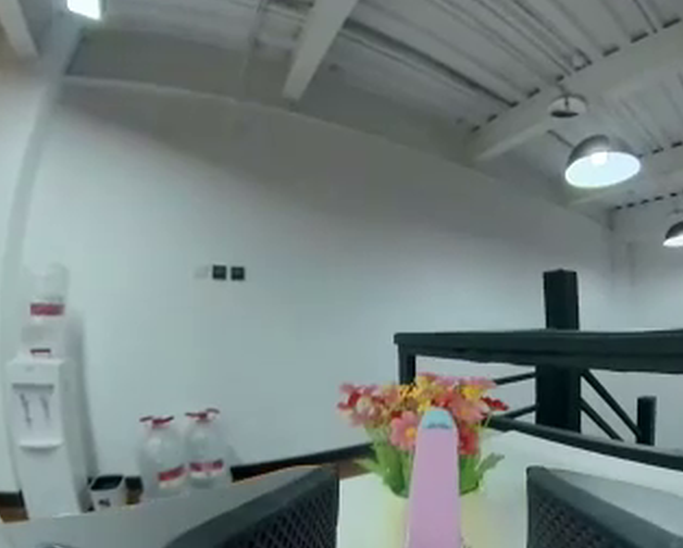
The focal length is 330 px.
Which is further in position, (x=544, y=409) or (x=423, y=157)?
(x=423, y=157)

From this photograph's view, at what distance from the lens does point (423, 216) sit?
2.815 metres

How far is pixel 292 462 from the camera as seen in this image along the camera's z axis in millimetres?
2249

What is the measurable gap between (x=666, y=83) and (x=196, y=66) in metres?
3.678

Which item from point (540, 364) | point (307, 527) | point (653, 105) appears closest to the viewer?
point (307, 527)

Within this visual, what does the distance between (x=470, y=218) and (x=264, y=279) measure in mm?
1953

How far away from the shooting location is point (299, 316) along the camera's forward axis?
241.4cm

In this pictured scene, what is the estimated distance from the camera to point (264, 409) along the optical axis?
2255 mm

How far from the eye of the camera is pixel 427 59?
222.6 centimetres

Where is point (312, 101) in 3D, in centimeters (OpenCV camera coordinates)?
(-28.5, -139.6, 260.7)

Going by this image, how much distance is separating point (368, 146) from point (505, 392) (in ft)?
8.526

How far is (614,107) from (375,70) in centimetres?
211.6

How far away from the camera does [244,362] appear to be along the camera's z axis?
7.433 ft

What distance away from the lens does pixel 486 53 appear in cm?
204.3

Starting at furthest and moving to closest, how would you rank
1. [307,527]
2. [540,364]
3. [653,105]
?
[653,105]
[540,364]
[307,527]

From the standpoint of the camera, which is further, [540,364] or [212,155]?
[212,155]

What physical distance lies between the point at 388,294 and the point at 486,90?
6.346 ft

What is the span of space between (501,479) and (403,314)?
2.262m

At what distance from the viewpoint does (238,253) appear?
235.0 centimetres

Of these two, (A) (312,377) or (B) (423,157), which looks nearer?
(A) (312,377)

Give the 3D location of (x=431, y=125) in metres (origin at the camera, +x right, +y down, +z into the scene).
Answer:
(0.799, -1.442, 2.938)

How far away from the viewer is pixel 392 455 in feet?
0.984

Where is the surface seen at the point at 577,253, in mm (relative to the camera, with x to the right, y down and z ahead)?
(2957, -321, 3465)
